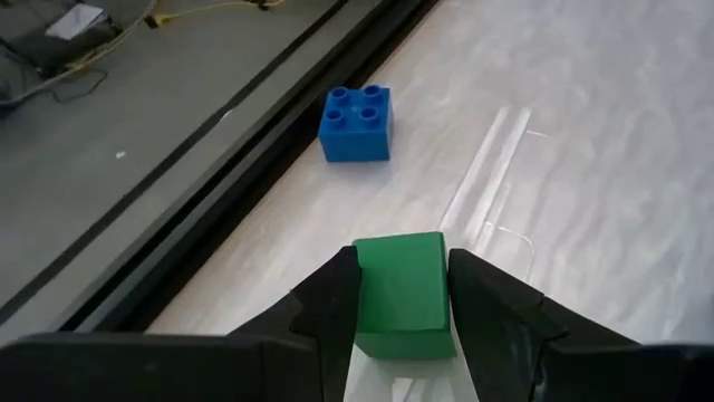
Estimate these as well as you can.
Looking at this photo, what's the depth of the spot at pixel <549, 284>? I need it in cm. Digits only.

13

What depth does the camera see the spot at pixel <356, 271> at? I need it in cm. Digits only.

10

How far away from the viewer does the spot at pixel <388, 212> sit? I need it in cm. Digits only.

15

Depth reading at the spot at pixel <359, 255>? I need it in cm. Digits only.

11

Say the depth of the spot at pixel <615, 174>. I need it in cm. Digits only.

15

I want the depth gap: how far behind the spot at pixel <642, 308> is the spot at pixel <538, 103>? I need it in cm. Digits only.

6

